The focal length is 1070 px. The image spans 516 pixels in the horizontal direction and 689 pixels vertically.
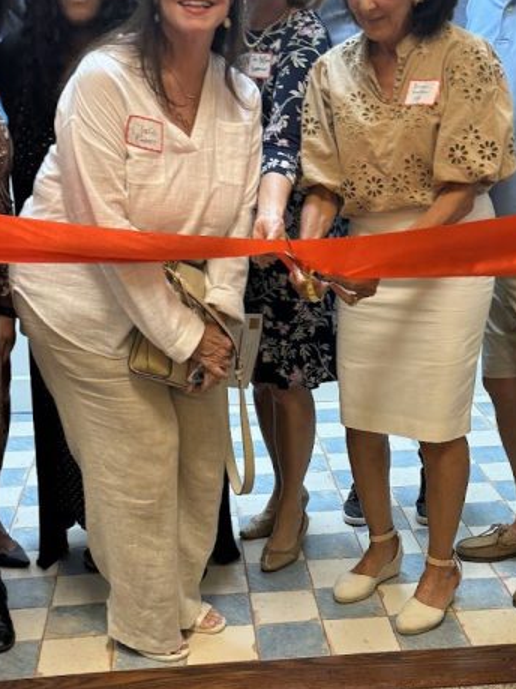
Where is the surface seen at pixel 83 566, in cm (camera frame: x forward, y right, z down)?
(283, -46, 59)

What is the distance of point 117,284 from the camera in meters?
2.12

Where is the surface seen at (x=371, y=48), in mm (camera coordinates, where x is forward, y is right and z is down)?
(2323, 244, -627)

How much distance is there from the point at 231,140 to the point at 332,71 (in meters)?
0.34

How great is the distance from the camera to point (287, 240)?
216cm

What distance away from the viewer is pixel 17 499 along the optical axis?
3323 mm

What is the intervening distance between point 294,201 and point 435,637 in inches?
41.7

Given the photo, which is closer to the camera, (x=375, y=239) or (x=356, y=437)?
(x=375, y=239)

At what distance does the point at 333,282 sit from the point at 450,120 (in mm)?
412

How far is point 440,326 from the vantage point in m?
2.34

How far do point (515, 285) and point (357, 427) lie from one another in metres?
0.56

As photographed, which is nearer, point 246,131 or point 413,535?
point 246,131

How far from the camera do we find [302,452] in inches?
110

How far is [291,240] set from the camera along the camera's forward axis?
88.0 inches

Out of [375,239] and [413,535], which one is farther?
[413,535]

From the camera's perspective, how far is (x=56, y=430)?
2.70 m

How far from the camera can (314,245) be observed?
2193mm

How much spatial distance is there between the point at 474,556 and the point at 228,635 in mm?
744

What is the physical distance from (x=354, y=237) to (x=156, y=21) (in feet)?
1.84

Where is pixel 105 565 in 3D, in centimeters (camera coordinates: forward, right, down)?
(234, -33, 49)

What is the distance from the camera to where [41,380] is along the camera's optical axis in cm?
269
